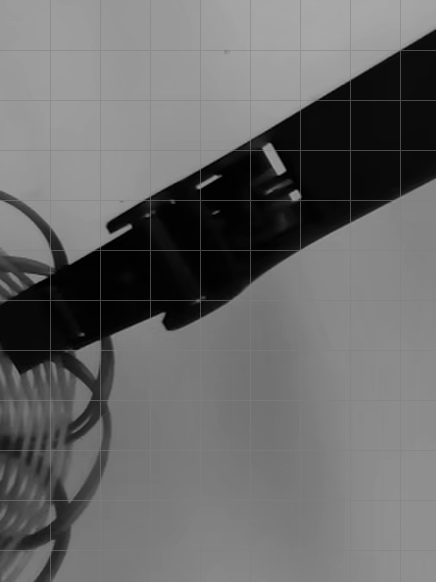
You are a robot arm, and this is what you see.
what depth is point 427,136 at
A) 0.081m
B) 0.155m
B) 0.155m

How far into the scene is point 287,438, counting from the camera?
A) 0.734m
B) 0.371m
B) 0.371m

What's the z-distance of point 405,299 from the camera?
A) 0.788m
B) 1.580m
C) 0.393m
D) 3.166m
C) 0.393m

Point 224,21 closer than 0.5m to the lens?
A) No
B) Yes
B) Yes

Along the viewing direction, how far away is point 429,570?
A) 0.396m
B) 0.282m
A) 0.396m

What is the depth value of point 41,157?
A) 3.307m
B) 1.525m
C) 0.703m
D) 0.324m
D) 0.324m

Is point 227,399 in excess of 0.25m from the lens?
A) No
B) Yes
B) Yes

